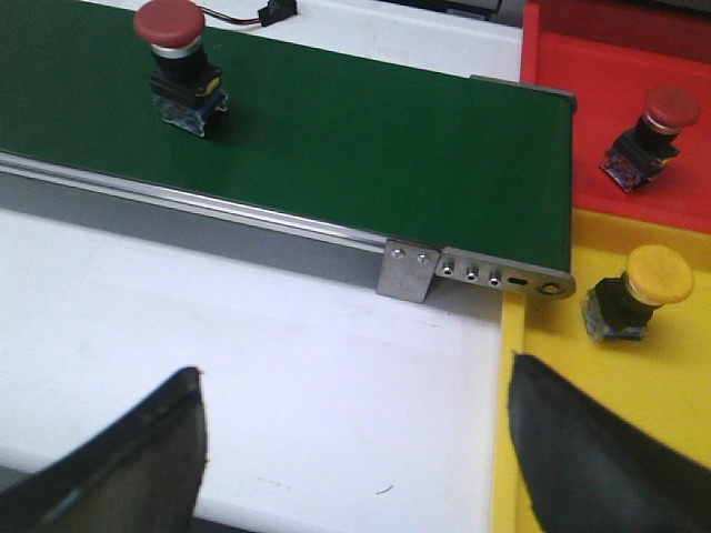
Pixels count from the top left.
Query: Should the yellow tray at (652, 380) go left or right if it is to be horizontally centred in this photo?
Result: left
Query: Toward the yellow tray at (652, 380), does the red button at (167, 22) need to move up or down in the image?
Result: down
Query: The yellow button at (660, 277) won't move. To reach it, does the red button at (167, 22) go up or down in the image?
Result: down
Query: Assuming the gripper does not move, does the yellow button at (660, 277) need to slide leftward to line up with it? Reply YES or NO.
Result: YES
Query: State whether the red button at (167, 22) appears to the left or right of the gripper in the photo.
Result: left
